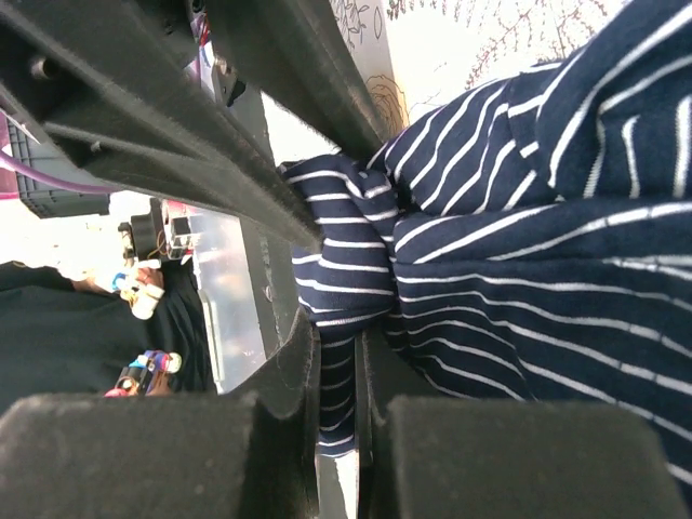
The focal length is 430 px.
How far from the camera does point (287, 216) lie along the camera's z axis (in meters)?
0.113

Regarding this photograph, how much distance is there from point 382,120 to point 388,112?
17 mm

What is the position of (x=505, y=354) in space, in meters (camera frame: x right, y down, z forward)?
(0.036, 0.020, 0.097)

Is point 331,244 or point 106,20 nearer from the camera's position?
point 106,20

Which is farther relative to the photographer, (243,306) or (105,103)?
(243,306)

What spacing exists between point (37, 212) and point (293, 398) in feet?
8.091

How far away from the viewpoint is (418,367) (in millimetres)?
120

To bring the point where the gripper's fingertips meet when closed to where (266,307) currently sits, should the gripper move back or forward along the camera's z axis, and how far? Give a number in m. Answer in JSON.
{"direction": "forward", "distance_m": 0.179}

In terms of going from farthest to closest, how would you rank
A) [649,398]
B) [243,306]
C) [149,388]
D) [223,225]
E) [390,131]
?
[149,388]
[223,225]
[243,306]
[390,131]
[649,398]

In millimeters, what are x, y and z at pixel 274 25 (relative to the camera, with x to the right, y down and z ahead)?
(-20, -65, 115)

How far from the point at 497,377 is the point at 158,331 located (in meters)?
1.061

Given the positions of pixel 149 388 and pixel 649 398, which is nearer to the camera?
pixel 649 398

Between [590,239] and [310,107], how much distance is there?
92mm

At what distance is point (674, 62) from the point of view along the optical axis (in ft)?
0.199

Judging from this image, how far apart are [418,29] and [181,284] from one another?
3.392 feet

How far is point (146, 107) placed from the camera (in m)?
0.089

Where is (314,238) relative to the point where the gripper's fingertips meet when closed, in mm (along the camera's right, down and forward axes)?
(-7, -26, -33)

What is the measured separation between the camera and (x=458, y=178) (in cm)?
10.3

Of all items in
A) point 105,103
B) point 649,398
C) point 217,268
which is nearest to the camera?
point 649,398

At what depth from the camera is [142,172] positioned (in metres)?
0.129

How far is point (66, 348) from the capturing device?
35.79 inches

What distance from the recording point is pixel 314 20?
0.109 meters

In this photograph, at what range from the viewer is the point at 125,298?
1009mm

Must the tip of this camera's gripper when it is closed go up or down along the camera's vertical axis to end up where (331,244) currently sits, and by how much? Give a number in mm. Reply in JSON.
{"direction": "up", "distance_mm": 24}

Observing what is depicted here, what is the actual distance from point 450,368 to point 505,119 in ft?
0.202

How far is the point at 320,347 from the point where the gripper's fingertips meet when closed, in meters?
0.045

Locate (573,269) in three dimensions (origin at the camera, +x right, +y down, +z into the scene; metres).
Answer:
(0.042, 0.001, 0.078)
